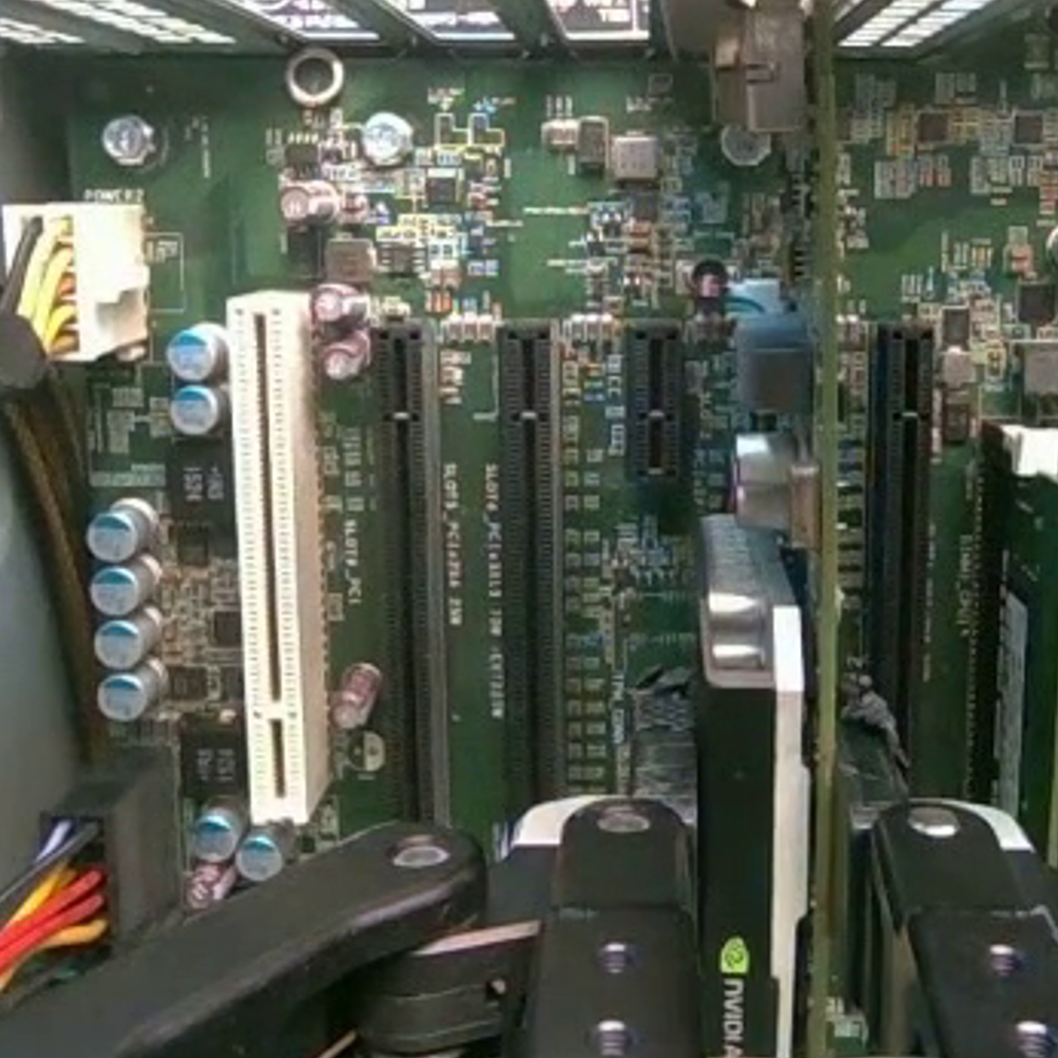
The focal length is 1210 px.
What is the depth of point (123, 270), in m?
0.188
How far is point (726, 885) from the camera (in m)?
0.135
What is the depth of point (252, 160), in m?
0.196
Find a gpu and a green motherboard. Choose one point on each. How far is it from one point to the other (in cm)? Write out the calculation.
Gpu: at (753, 707), depth ≈ 13.2 cm
Green motherboard: at (603, 215), depth ≈ 19.9 cm
Difference across the image ≈ 6.5 cm
Depth difference = 19.9 - 13.2 = 6.7 cm
Straight-line distance = √(difference across the image² + depth difference²) = √(6.5² + 6.7²) = 9.3 cm
